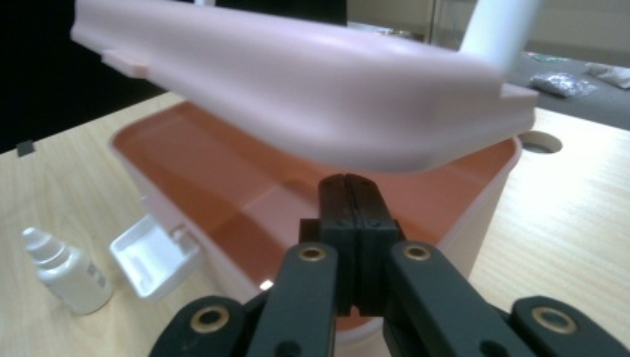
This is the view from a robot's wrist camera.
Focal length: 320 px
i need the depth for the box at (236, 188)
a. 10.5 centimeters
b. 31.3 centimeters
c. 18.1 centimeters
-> b
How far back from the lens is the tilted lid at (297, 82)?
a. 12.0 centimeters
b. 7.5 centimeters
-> b
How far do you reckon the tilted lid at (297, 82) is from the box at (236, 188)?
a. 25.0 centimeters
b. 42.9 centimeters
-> a
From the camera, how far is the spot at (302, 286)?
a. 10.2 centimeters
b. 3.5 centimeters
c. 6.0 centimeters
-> c
